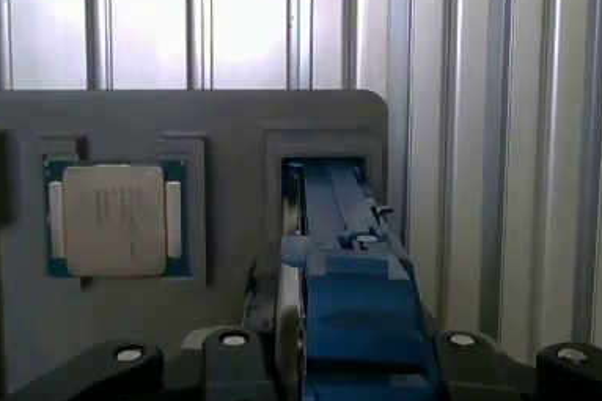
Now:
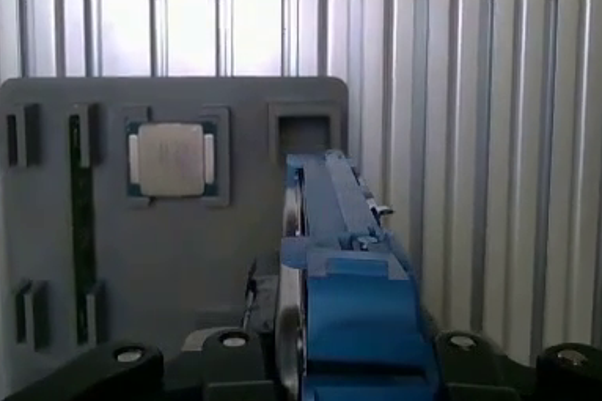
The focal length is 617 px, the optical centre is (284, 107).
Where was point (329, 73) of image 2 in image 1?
[359, 84]
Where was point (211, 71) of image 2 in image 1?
[180, 82]
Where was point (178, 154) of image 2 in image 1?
[125, 212]
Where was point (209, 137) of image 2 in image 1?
[174, 185]
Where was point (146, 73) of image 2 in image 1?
[82, 84]
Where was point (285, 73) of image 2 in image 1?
[292, 84]
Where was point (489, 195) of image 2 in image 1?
[597, 267]
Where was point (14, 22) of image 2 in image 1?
out of view
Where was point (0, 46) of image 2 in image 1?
out of view
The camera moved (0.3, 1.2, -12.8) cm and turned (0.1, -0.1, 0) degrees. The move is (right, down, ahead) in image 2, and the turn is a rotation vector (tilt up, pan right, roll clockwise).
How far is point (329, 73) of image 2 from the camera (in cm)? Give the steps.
Match in image 1: (359, 84)
Lens distortion: small
With the camera's turn undone = (359, 84) rotated by (-0.1, 0.1, 0) degrees = (360, 85)
Parallax in x = 360 - 329 = 31 px
Pixels from centre = 360 - 284 = 76 px
Depth = (focal length × move right - pixels from centre × move ahead) / parallax = (617 × 0.3 - 76 × (-12.8)) / 31 = (185.1 - (-972.8)) / 31 = 1157.9 / 31 = 37.4 cm
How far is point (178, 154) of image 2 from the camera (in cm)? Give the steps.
Match in image 1: (125, 212)
Lens distortion: small
With the camera's turn undone = (125, 212) rotated by (-0.1, 0.1, 0) degrees = (126, 213)
Parallax in y = 213 - 154 = 59 px
Pixels from centre = 213 - 107 = 106 px
Depth = (focal length × move down - pixels from centre × move ahead) / parallax = (617 × 1.2 - 106 × (-12.8)) / 59 = (740.4 - (-1356.8)) / 59 = 2097.2 / 59 = 35.5 cm
